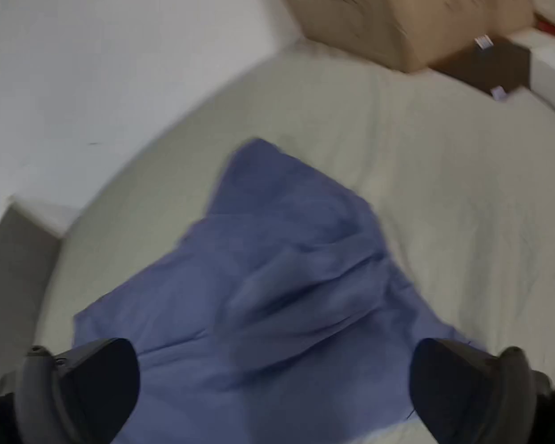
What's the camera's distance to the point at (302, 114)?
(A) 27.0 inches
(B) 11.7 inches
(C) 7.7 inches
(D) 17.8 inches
D
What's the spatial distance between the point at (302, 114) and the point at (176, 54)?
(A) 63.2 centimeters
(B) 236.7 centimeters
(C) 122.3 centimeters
A
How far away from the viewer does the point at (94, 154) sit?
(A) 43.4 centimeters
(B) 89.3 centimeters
B
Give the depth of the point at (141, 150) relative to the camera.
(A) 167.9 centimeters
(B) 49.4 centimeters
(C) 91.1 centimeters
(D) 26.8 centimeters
C
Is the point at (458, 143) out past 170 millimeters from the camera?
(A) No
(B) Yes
B
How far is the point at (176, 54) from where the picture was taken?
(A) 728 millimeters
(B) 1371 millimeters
A
